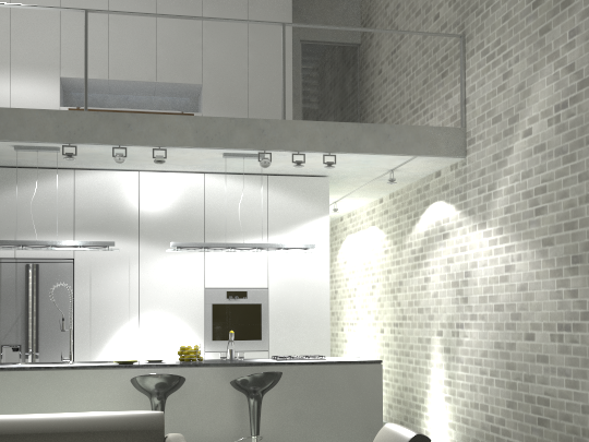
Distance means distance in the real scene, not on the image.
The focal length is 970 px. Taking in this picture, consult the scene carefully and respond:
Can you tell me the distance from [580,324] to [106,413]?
3567 millimetres

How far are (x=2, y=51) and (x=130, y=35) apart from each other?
159cm

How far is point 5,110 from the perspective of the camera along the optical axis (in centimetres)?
905

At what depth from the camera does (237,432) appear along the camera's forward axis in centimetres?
870

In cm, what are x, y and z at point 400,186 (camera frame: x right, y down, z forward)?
(131, -43, 1189)

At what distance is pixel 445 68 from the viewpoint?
1047 centimetres

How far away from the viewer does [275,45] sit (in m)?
13.3

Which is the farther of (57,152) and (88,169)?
(88,169)

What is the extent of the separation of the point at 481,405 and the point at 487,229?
66.9 inches

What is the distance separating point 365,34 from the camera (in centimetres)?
1403

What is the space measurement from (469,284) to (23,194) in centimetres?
476

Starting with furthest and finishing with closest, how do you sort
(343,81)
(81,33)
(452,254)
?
(343,81)
(81,33)
(452,254)

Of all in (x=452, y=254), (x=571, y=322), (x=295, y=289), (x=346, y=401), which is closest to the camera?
(x=571, y=322)

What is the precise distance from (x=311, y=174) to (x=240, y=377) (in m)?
3.00

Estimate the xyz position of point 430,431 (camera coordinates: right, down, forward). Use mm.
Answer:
(1530, 2375, 10712)

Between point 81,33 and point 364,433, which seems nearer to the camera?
point 364,433

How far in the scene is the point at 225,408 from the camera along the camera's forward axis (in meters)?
8.71

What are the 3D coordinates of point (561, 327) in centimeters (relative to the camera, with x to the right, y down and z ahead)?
(211, 84, 749)

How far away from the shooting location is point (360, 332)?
1405 cm

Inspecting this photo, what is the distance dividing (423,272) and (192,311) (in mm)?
2670

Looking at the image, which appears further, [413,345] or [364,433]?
[413,345]

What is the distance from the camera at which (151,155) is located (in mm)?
9769

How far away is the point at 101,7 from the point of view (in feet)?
42.5
